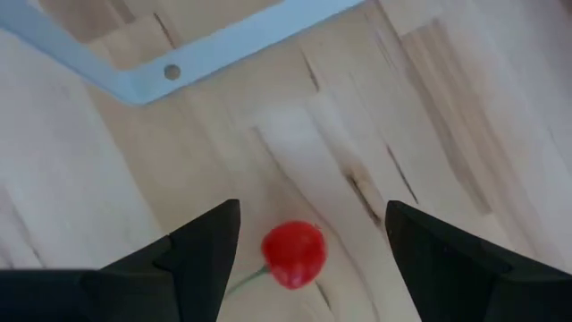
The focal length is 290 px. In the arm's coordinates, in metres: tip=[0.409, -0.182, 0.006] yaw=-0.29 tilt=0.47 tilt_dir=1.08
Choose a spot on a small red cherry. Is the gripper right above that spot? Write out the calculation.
Small red cherry: at (293, 253)
Going straight down, the gripper lands at: (308, 208)
Error right in the picture ≈ -0.008 m
Error up in the picture ≈ -0.016 m
Picture right, in the arm's axes = (cos(yaw), sin(yaw)) = (cos(-0.29), sin(-0.29)) = (0.958, -0.286)
Picture up, in the arm's axes = (-sin(yaw), cos(yaw)) = (0.286, 0.958)
Move = error right × picture right + error up × picture up = -0.008 × (0.958, -0.286) + (-0.016) × (0.286, 0.958) = (-0.012, -0.013) m
Goal = tip + move = (0.409, -0.182) + (-0.012, -0.013) = (0.397, -0.195) m
Length of the move = √((-0.012)² + (-0.013)²) = 0.018 m
Lined up (within 0.02 m)? 0.018 < 0.02, so yes
